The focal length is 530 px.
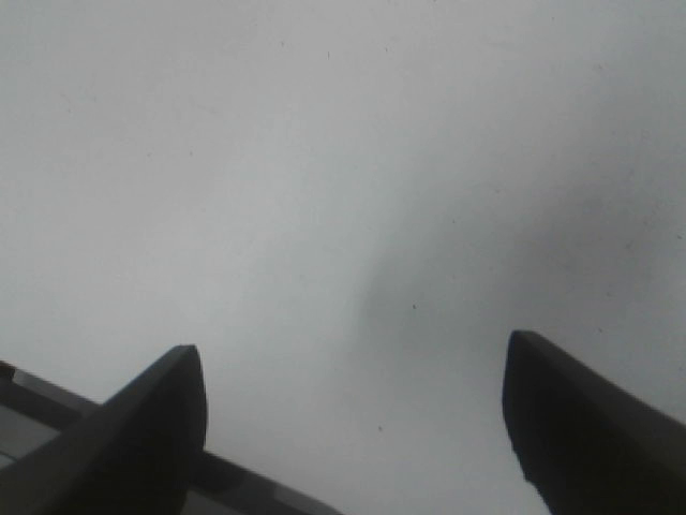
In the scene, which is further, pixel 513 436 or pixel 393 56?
pixel 393 56

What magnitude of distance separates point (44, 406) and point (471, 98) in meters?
0.24

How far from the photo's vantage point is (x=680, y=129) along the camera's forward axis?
0.22m

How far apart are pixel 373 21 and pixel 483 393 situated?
169 millimetres

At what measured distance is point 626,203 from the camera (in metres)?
0.23

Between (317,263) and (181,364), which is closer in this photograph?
(181,364)

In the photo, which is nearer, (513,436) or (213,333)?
(513,436)

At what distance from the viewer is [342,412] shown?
0.24 meters

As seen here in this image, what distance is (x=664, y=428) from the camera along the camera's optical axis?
87mm

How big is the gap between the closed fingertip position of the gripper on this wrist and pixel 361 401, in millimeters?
131

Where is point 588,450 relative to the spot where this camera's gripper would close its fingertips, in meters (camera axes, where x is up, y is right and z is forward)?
(-0.002, 0.039, -0.035)

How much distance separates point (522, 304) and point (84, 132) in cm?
21.1

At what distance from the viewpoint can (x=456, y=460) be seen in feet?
0.80

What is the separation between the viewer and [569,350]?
0.23 m

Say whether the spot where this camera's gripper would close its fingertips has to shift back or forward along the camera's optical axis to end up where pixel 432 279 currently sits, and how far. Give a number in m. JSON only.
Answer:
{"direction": "forward", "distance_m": 0.117}

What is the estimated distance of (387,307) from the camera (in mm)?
240

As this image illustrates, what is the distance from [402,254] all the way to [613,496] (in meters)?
0.16

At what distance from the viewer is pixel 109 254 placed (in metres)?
0.25

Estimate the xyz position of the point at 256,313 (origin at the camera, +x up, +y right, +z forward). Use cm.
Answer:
(-3.5, -3.9, 24.4)

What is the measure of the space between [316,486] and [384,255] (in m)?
0.11

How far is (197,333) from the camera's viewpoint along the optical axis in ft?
0.81

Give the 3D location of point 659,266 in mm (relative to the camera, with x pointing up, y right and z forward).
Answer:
(-12, 134, 229)

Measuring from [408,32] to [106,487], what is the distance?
206 millimetres

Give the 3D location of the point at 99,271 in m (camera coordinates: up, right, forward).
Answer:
(-0.016, -0.113, 0.250)

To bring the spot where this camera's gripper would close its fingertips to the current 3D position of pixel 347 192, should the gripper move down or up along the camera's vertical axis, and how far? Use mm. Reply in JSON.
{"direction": "up", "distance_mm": 51}
